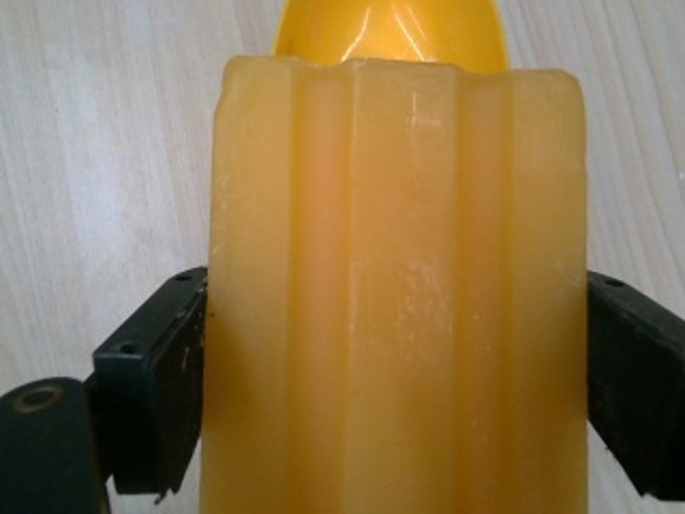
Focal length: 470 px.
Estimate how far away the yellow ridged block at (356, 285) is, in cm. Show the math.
Actual size ~ 6.7 cm
Endpoints: (210, 285), (585, 285)
Size in pixels = 585 - 210 = 375 px
Distance from the camera = focal length * actual size / size in pixels = 470 * 6.7 / 375 = 8.4 cm
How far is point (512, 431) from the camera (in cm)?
8.0
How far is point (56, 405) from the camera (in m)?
0.061
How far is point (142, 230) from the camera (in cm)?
19.0
